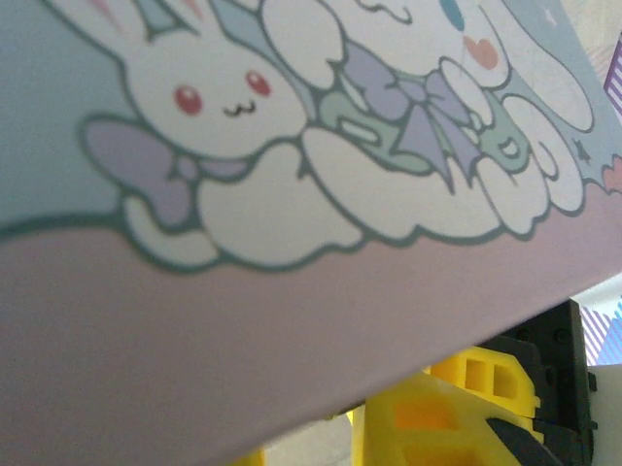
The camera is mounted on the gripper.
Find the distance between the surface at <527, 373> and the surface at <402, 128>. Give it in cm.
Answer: 12.4 centimeters
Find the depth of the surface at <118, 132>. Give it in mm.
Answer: 43 millimeters
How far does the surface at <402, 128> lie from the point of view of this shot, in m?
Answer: 0.060 meters
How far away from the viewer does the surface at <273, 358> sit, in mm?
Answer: 44 millimeters
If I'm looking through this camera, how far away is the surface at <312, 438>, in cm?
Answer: 28.9 centimeters
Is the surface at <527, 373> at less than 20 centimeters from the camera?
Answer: yes
